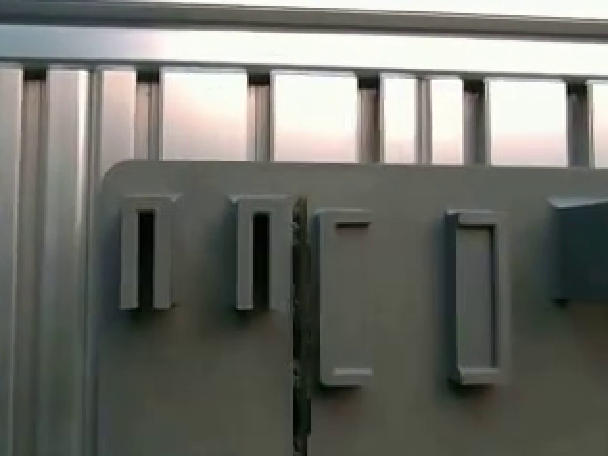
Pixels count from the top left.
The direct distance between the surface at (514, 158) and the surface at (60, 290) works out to 17 centimeters.
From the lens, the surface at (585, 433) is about 28 centimeters away.
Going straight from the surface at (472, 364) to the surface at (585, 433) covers 5 centimeters.
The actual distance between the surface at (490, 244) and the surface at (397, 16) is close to 9 centimeters.
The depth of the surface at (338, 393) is 26 centimeters.
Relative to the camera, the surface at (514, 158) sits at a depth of 28 centimeters.
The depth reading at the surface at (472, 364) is 26 centimeters.
